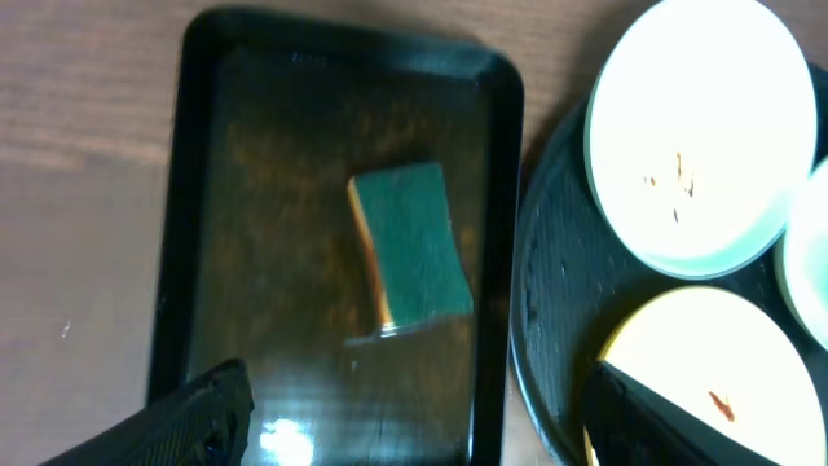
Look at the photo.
**you're the gripper. is the rectangular black tray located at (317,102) less than 10 centimeters from your fingertips?**
no

**The sponge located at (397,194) - right of the hand or not?**
no

**How far forward of the tool tip is the sponge, along the tool axis?**
About 15.4 centimeters.

